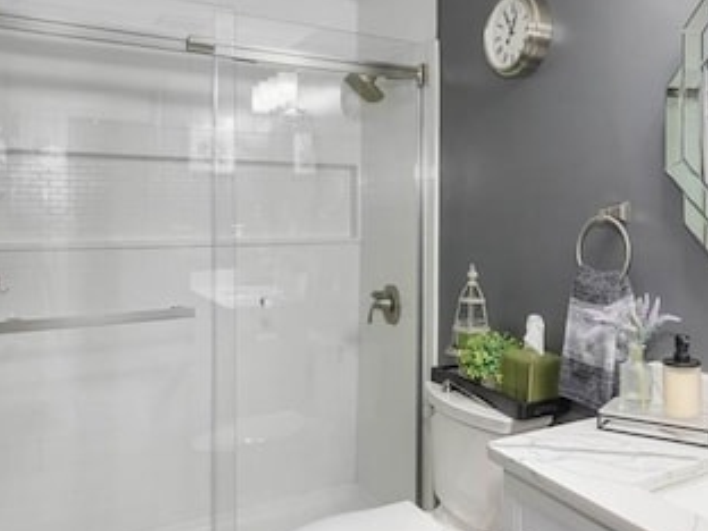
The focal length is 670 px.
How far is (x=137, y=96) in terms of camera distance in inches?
107

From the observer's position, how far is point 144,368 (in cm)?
280

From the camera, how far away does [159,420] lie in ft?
9.24

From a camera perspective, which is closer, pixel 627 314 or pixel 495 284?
pixel 627 314

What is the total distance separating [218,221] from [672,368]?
185 cm

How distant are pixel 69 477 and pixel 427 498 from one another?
1318mm

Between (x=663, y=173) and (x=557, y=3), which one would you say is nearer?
(x=663, y=173)

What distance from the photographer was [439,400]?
195 centimetres

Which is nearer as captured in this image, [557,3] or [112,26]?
[557,3]

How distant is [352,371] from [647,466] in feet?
6.19

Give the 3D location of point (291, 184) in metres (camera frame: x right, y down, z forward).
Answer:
(-0.23, -0.33, 2.83)

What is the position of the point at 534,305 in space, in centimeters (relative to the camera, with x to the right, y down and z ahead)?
(56, 12, 200)

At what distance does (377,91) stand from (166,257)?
105 centimetres

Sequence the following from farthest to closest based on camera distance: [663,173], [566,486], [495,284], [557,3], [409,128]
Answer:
1. [409,128]
2. [495,284]
3. [557,3]
4. [663,173]
5. [566,486]

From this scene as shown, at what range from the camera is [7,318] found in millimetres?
2589

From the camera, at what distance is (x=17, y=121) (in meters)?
2.55

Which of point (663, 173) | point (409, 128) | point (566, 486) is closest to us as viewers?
point (566, 486)

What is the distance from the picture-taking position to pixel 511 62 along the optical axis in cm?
198

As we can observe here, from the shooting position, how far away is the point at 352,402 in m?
3.01

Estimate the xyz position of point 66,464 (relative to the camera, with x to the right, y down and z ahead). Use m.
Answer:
(-1.02, 0.72, 2.71)

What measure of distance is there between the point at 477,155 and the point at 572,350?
2.77 ft

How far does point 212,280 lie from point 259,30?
97cm

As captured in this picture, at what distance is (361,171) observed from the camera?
2.89 m
